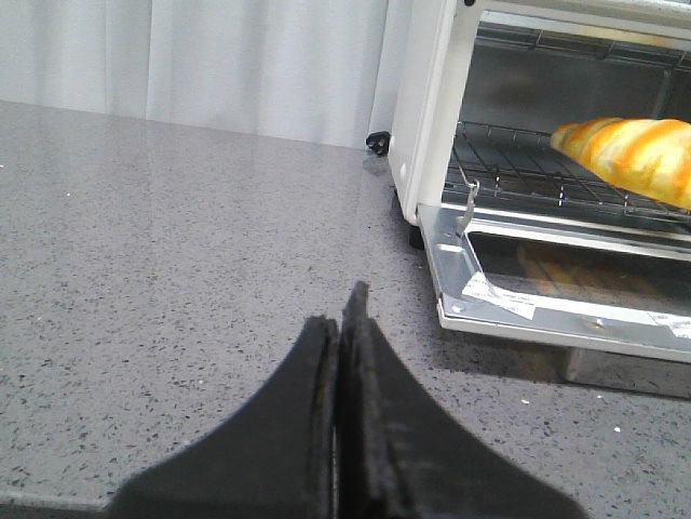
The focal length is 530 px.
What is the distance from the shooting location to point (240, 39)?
718mm

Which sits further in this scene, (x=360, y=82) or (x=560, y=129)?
(x=360, y=82)

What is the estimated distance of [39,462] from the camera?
196 millimetres

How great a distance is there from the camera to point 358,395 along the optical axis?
9.0cm

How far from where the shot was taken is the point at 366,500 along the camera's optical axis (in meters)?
0.07

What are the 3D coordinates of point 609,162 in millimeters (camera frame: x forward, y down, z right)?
(387, -53, 191)

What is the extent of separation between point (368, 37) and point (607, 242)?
45.6 centimetres

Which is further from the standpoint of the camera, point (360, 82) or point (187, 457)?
point (360, 82)

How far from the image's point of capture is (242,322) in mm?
300

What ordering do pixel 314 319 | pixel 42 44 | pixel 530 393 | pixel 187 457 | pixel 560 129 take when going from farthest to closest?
pixel 42 44
pixel 560 129
pixel 530 393
pixel 314 319
pixel 187 457

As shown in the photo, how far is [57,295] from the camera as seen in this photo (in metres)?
0.30

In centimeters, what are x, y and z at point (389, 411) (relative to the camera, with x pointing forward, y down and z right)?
(7.8, 2.6, 0.6)

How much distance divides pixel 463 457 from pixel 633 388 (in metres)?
0.27

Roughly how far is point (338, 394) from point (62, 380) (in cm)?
18.0

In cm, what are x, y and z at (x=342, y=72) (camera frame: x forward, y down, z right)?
(74.1, -22.7, -0.5)

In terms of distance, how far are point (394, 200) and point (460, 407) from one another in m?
0.34

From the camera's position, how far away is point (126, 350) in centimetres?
26.3

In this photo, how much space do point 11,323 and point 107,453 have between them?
0.11 meters

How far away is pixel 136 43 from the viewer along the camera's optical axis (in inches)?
28.03

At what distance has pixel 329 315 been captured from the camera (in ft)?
1.05

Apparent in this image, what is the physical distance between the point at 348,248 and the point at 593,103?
36.7 cm

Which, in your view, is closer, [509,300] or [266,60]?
[509,300]

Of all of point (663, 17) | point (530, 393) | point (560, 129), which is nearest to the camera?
point (530, 393)
